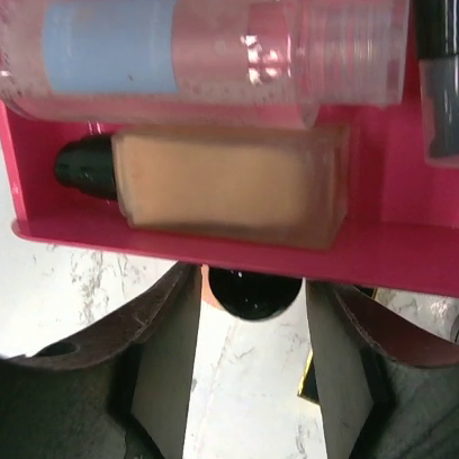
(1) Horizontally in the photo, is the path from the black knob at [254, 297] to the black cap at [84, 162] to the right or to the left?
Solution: left
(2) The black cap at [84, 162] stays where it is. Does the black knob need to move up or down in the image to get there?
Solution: up
